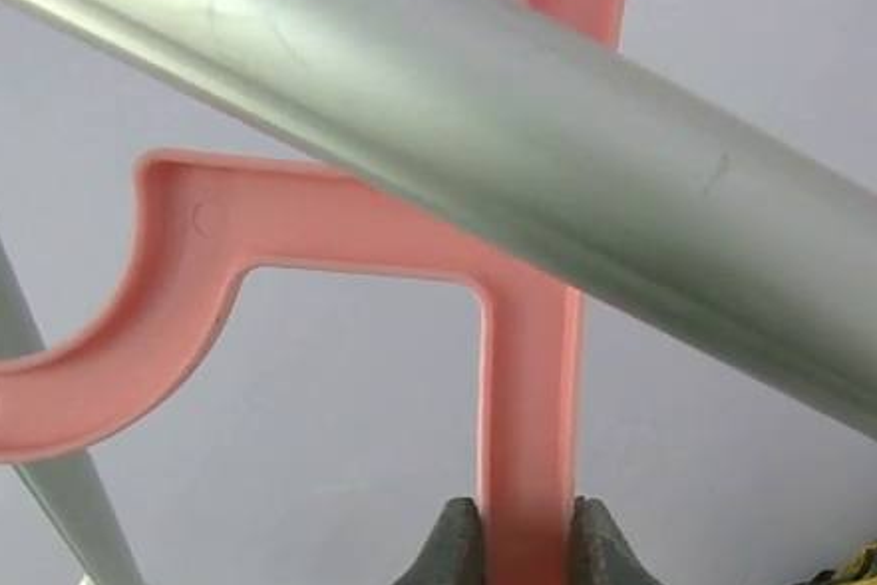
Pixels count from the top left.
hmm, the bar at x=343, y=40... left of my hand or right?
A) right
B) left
B)
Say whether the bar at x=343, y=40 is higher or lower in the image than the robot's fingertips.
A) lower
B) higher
B)
